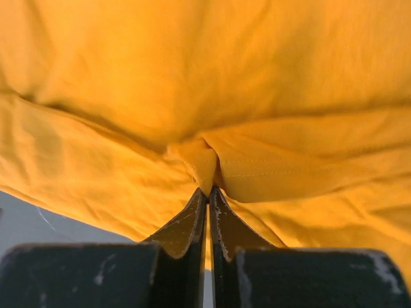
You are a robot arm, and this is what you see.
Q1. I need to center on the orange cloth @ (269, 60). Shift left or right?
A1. Right.

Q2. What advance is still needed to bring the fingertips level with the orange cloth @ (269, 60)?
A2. 5.0 cm.

